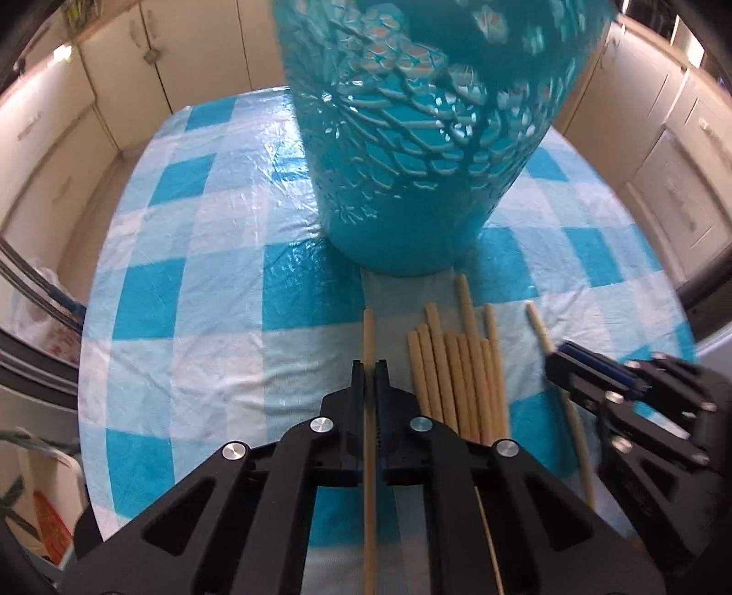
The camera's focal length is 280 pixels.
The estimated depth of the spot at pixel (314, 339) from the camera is 13.7 centimeters.
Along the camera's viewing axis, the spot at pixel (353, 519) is 9.8 centimeters out.
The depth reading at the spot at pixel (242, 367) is 12.8 centimeters.
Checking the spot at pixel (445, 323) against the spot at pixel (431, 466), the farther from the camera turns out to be the spot at pixel (445, 323).
